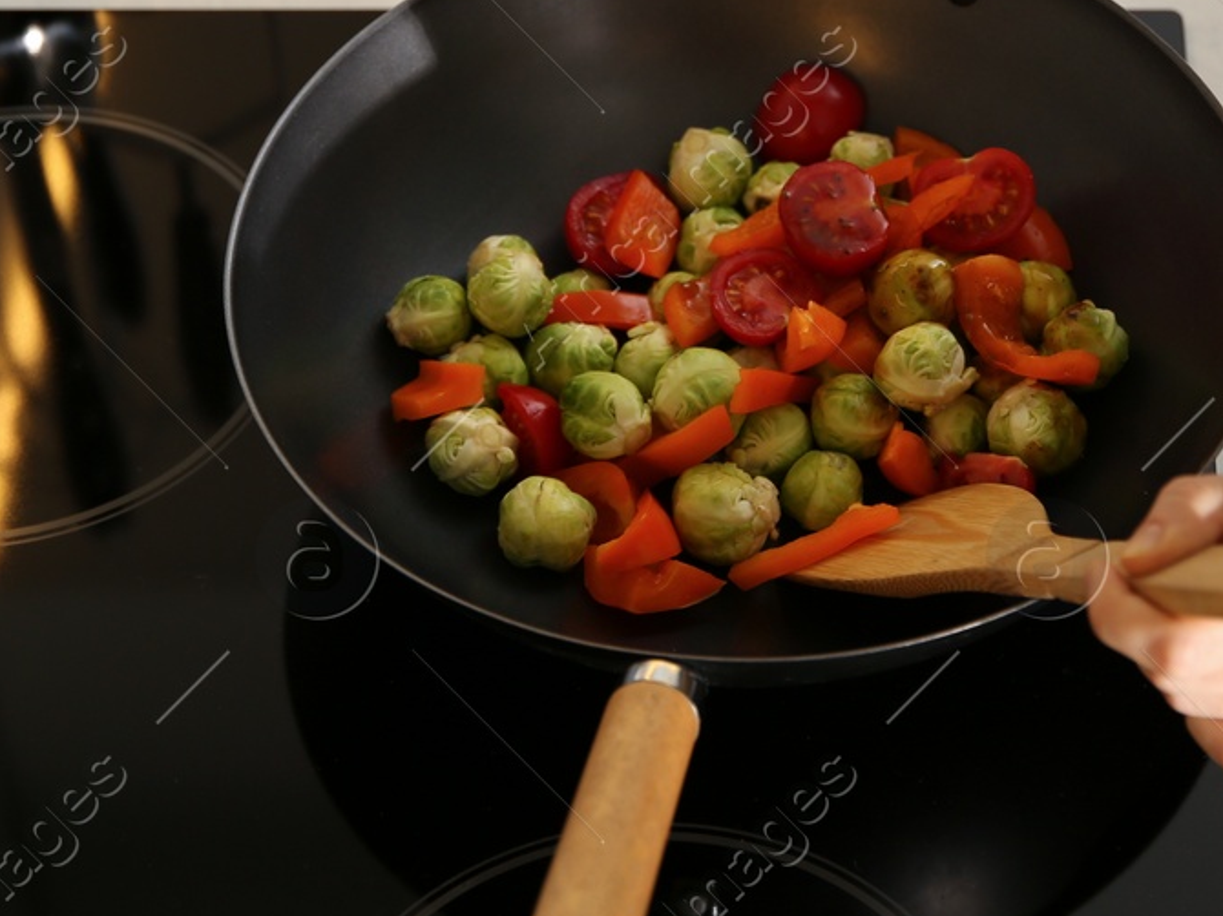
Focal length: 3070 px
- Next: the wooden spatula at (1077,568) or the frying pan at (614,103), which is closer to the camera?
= wooden spatula
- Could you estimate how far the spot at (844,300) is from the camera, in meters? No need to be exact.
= 0.92
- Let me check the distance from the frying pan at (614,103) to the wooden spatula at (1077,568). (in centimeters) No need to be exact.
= 27
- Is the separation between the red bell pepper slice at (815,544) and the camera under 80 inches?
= Yes.
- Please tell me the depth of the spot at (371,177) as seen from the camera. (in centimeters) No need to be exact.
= 93
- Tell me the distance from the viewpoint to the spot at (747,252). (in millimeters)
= 922
